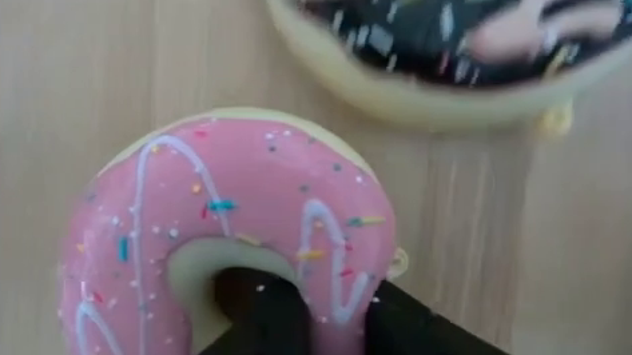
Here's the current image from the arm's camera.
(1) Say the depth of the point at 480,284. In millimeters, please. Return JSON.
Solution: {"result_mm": 105}
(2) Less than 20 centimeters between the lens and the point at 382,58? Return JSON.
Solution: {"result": true}
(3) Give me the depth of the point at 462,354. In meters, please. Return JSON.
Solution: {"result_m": 0.06}
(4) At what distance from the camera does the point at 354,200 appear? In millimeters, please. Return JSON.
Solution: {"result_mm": 83}
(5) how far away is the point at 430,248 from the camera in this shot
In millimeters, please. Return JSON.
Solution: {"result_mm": 104}
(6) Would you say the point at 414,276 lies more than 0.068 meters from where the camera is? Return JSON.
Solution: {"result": true}
